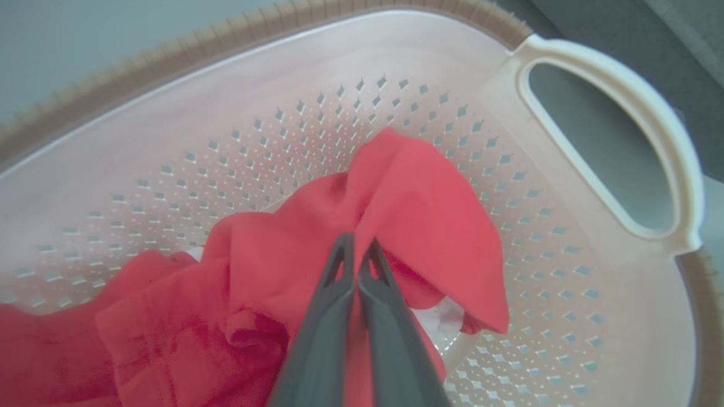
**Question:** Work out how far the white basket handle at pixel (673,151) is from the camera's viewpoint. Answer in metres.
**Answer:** Approximately 0.100 m.

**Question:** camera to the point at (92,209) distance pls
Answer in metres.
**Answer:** That's 0.147 m.

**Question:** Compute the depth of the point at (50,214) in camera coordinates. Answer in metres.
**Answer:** Its depth is about 0.132 m.

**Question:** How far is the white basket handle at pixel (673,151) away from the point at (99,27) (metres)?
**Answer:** About 0.441 m.

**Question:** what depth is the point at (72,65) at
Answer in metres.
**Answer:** It's 0.270 m away.

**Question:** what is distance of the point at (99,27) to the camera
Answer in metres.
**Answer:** Approximately 0.286 m.

